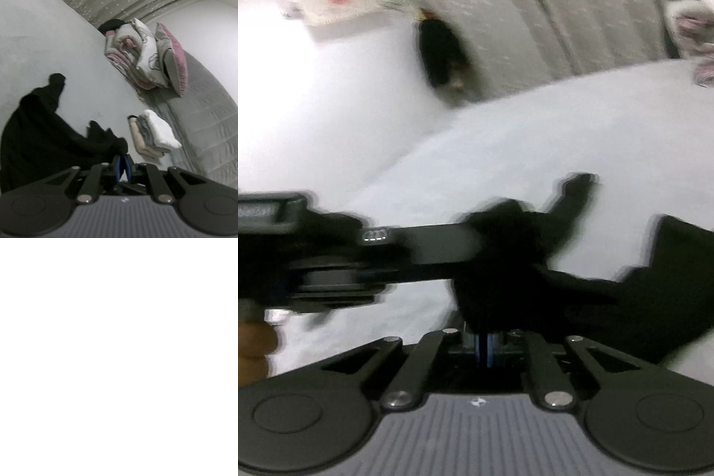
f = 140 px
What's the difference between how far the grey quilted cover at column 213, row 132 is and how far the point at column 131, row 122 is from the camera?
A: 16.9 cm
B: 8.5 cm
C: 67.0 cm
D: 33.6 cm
A: 16.9 cm
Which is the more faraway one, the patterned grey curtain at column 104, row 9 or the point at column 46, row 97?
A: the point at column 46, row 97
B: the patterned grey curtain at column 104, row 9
B: the patterned grey curtain at column 104, row 9
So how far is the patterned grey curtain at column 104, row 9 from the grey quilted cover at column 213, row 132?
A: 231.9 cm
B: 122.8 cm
A: 231.9 cm
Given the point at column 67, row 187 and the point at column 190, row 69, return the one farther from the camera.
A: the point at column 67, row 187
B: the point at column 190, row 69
B: the point at column 190, row 69
